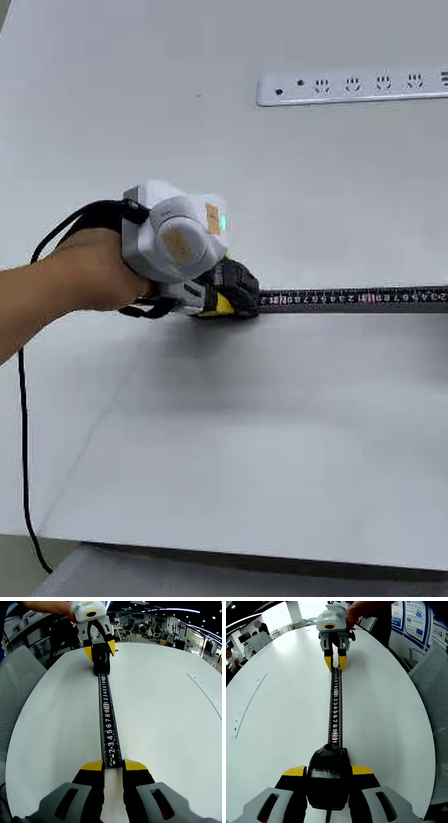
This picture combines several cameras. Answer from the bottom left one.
From where this photo was taken, how far away is point (143,740)? Roughly is fine.
0.14m
Looking at this photo, what's the depth of point (167,757)? Roughly is fine.
0.12m
If I'm looking through this camera, how far away is the case @ (101,663)? Roughly is fine.
0.24m
Need to know the nearer one: point (48,785) or point (179,713).
point (48,785)
